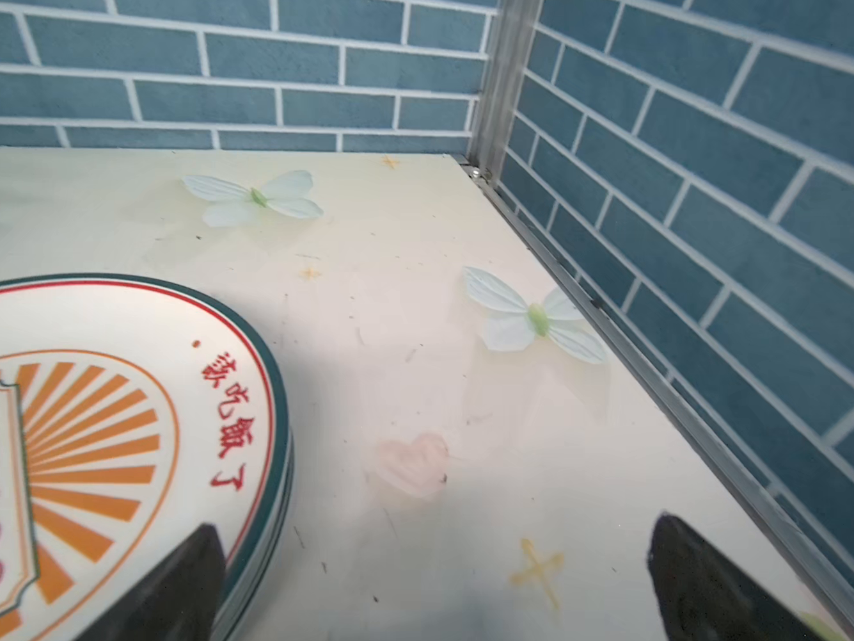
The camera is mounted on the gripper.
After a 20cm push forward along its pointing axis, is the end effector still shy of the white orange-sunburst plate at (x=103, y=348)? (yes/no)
No
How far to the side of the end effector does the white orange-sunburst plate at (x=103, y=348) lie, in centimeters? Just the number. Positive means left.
+14.1
